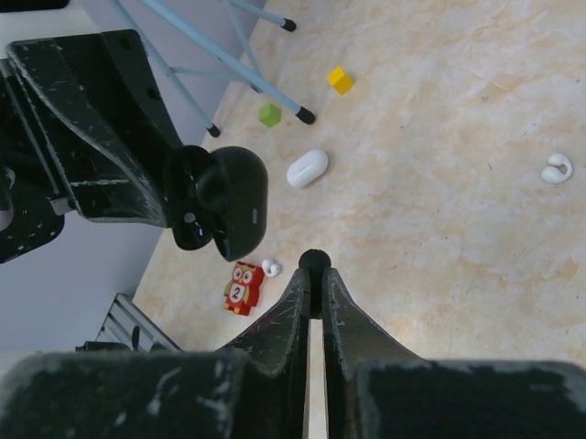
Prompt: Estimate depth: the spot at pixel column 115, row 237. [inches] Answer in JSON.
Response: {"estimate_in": 31.6}

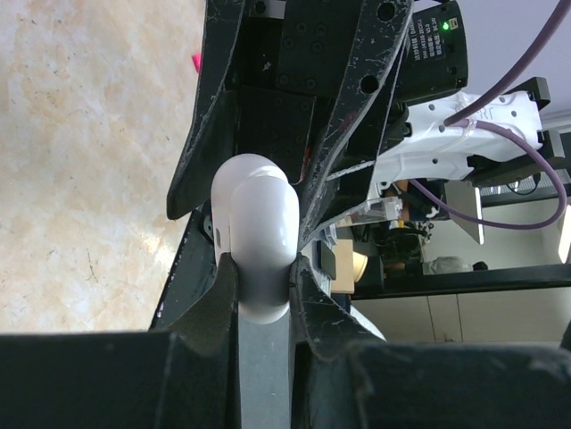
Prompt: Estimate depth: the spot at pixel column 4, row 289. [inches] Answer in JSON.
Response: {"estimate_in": 10.4}

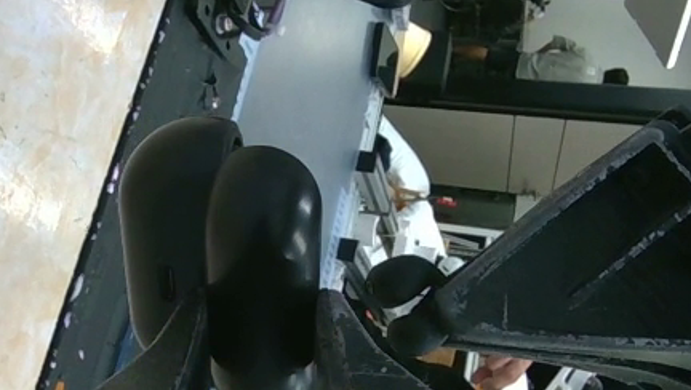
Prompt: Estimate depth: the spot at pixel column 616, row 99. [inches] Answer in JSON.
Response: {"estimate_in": 169.3}

